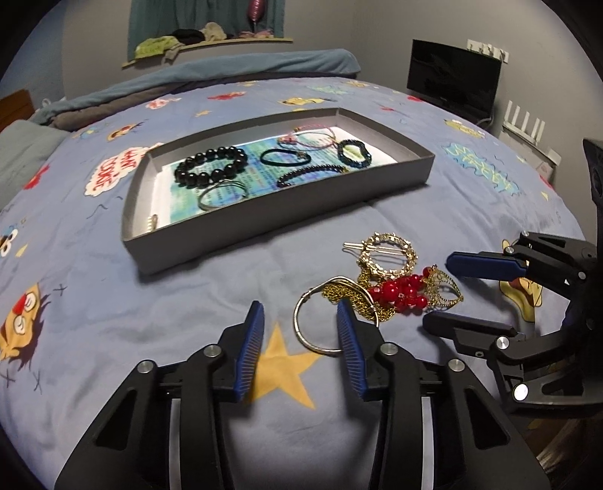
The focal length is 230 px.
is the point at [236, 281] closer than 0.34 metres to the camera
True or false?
true

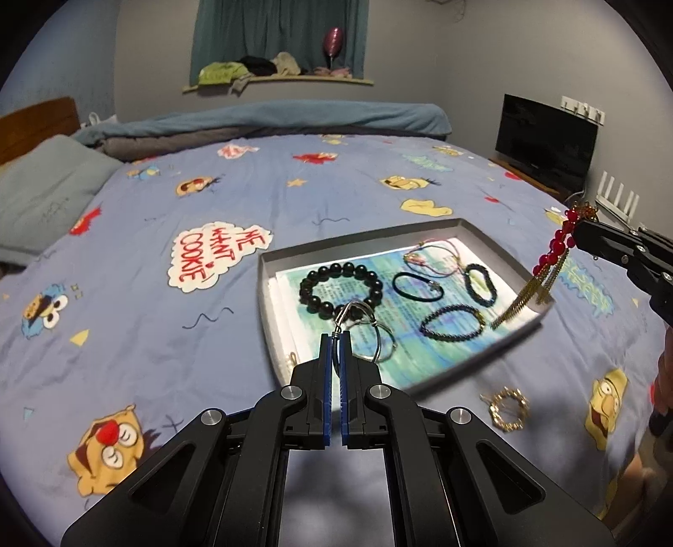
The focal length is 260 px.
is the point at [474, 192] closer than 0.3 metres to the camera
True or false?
false

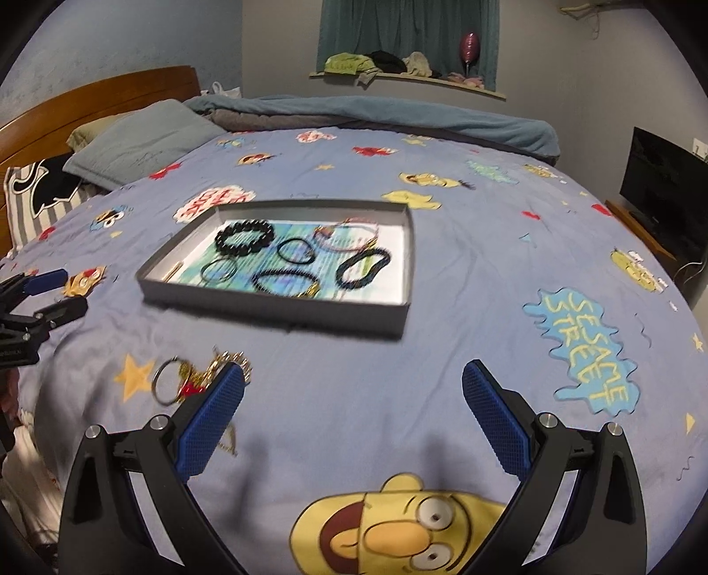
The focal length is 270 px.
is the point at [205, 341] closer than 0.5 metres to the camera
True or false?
true

